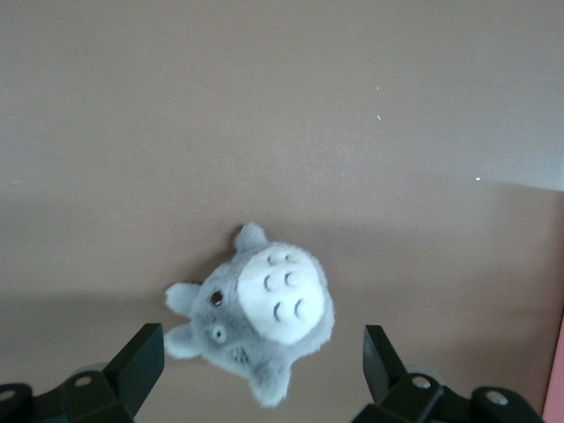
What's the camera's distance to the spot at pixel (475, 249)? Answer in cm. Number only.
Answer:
34.3
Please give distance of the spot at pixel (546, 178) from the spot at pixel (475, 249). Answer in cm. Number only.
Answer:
12.6
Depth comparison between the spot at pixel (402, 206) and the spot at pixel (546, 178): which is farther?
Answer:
spot at pixel (546, 178)
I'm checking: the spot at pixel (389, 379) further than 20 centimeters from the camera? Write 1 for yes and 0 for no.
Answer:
0
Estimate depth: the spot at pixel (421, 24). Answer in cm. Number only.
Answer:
29.7
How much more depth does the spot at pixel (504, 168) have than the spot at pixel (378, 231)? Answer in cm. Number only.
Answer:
5.0
